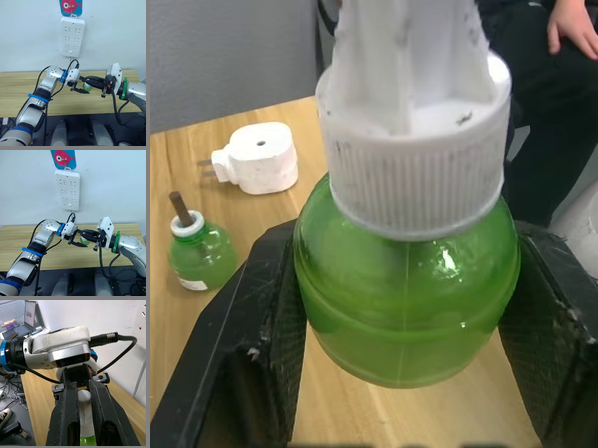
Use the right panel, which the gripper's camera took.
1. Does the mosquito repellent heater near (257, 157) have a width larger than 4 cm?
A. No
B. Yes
B.
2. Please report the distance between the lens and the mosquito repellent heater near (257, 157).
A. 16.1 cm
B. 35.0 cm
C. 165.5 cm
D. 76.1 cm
B.
